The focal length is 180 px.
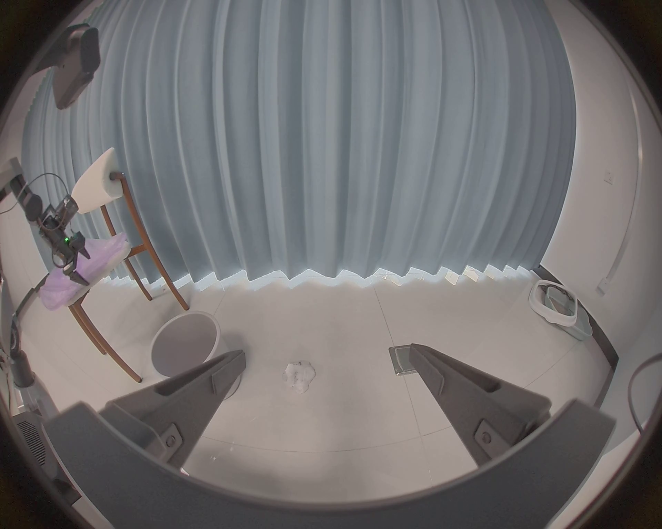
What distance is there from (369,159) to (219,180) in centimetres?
65.9

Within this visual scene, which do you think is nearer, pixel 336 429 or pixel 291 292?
pixel 336 429

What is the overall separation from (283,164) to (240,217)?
11.80 inches

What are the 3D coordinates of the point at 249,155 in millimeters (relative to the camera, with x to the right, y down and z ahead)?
(-326, -440, 616)

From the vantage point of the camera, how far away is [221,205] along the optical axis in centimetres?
74.4

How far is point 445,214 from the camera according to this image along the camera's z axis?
73.0cm

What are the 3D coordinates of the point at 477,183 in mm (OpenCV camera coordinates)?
(675, -372, 625)

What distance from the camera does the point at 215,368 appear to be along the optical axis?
7.3cm

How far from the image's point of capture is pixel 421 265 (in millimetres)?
909

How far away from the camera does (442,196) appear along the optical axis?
691 mm

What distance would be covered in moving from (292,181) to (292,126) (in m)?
0.217

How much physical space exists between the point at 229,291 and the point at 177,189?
0.584 m

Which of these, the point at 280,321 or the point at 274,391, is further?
the point at 280,321

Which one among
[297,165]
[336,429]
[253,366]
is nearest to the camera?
[336,429]

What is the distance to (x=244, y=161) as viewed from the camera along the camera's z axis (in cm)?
61.7

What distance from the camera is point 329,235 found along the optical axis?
2.652 feet

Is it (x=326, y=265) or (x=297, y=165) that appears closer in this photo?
(x=297, y=165)

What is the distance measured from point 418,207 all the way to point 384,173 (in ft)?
0.731

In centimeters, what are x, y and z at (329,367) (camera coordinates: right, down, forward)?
(-0.1, 35.5, 56.2)

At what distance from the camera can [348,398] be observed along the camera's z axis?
0.471m

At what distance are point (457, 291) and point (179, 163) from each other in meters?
1.499

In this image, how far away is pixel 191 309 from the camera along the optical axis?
766mm

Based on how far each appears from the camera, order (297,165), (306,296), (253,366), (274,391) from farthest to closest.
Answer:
1. (306,296)
2. (297,165)
3. (253,366)
4. (274,391)
